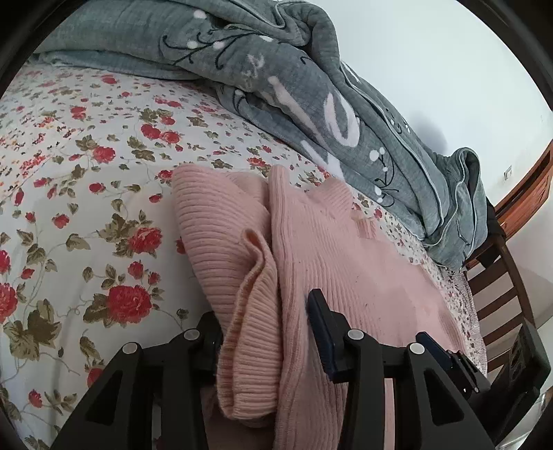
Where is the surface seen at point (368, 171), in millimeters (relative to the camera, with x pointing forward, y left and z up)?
(345, -173, 125)

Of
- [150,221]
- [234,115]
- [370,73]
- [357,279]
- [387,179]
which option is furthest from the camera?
[370,73]

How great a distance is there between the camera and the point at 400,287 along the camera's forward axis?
21.5 centimetres

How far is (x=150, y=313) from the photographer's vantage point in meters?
0.082

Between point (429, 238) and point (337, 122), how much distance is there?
46.4 cm

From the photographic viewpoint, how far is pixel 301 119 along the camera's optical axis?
0.886 feet

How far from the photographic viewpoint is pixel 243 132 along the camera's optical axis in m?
0.243

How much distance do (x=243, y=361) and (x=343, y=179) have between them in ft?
1.092

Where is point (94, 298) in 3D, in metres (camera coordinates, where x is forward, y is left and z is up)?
(0.068, 0.081, -0.026)

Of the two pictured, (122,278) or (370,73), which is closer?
(122,278)

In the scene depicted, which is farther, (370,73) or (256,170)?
(370,73)

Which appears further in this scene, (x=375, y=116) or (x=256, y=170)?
(x=375, y=116)

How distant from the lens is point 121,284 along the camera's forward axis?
0.081 metres

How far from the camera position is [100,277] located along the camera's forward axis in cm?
7.5

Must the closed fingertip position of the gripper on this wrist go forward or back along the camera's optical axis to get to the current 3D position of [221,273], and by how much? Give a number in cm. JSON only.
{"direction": "back", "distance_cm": 3.8}

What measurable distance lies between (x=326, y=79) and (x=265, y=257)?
0.979ft

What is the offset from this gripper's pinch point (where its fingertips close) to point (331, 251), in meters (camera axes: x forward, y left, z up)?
(0.030, -0.046, 0.026)

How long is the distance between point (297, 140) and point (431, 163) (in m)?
0.384

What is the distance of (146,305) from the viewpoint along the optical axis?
8.3 cm

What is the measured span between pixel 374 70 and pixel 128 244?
2.422 ft

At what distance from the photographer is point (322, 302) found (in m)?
0.102

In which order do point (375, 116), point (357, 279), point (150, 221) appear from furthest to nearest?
point (375, 116) → point (357, 279) → point (150, 221)

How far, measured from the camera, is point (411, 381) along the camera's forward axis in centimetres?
5.1

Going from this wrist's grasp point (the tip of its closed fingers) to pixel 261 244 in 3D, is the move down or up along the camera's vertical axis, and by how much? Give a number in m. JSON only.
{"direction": "up", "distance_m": 0.033}

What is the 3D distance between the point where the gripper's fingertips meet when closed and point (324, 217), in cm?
9.8

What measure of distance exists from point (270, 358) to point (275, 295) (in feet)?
0.097

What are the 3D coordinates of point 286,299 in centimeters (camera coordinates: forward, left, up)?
(9.7, -0.6, -2.7)
